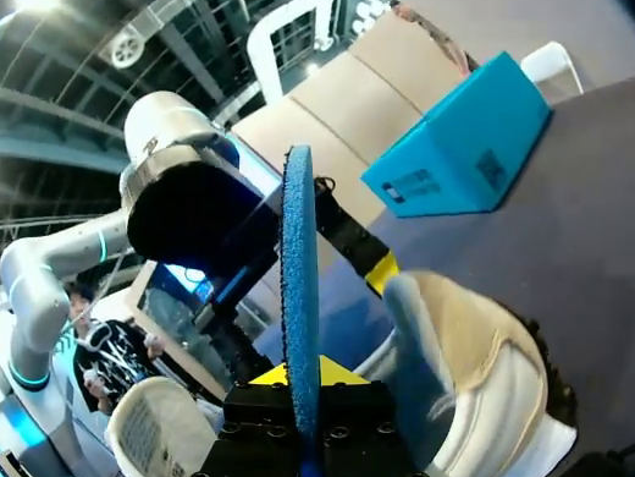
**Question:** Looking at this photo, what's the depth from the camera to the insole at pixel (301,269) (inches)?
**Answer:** Approximately 2.8 in.

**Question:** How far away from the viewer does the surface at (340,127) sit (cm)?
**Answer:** Approximately 212.3 cm.

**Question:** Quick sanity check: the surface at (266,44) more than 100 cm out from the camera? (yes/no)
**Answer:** Yes.

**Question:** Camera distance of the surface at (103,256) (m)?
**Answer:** Approximately 0.427 m.

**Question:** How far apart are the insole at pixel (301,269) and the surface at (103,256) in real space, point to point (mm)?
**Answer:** Approximately 592 mm.

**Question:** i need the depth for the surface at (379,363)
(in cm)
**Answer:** Approximately 10.8 cm.

